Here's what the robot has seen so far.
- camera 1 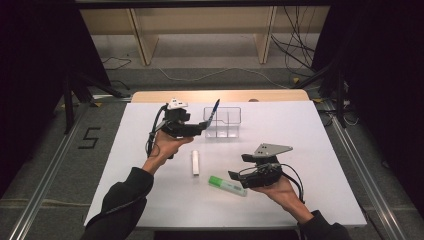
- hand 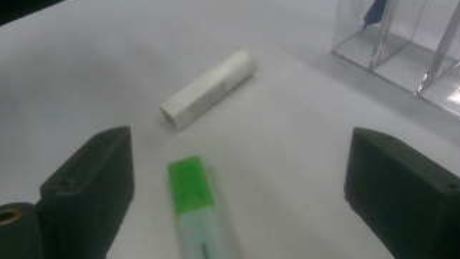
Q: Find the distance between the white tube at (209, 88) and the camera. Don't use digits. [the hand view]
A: twenty-five centimetres
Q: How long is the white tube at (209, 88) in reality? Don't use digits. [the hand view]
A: nine centimetres
